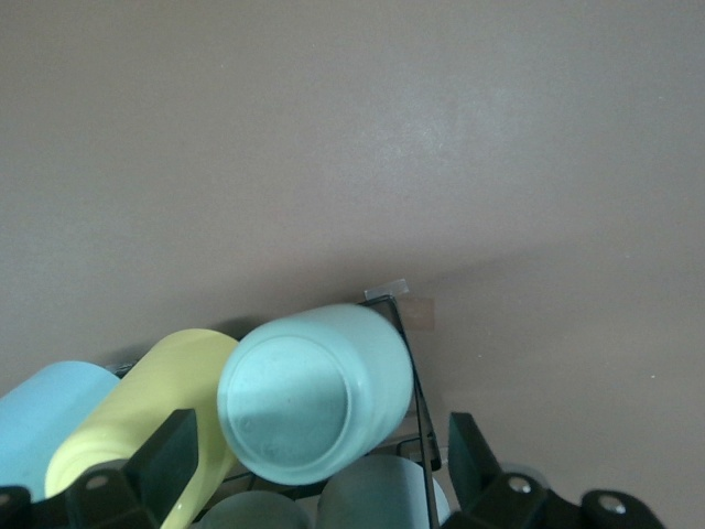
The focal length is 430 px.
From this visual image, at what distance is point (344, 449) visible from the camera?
15.5 cm

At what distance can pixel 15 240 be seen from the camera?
1.053 ft

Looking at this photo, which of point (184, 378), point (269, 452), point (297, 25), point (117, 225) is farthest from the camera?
point (117, 225)

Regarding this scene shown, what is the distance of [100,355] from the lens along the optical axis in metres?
0.329

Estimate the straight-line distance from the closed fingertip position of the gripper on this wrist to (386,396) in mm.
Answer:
28

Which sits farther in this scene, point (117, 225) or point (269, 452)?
point (117, 225)

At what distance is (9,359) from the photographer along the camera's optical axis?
33.5 centimetres

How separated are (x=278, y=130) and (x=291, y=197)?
4.7 cm

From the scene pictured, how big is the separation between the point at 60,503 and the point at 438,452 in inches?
10.26

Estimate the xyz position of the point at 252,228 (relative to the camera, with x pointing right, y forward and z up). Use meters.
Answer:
(-0.073, 0.306, 0.027)

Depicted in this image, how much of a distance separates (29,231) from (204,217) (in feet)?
0.454

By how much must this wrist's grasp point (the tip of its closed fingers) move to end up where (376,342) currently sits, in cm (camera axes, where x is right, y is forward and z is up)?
(2.0, 2.6, 2.6)

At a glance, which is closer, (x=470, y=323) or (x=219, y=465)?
(x=219, y=465)

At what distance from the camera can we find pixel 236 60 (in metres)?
0.291

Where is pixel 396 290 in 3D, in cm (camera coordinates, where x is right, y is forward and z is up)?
(2.9, 30.4, -1.7)

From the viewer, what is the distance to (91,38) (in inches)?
11.65

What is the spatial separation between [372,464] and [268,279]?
0.144m

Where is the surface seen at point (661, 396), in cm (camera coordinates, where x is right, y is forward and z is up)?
(21.7, 29.8, -9.2)

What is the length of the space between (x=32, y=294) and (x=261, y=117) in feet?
0.738

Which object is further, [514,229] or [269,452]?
[514,229]

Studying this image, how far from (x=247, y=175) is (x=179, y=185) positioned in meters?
0.051

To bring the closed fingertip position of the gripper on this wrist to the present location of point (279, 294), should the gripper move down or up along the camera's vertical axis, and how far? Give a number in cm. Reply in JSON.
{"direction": "up", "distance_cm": 3.9}

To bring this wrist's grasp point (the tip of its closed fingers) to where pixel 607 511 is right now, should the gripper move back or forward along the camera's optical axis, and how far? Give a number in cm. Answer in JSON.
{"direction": "back", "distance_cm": 7.1}

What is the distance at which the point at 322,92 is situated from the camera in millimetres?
289

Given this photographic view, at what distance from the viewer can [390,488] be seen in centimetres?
22.4

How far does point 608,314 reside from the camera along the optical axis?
0.294 meters

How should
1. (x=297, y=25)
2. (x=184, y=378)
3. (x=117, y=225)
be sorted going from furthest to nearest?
(x=117, y=225)
(x=297, y=25)
(x=184, y=378)
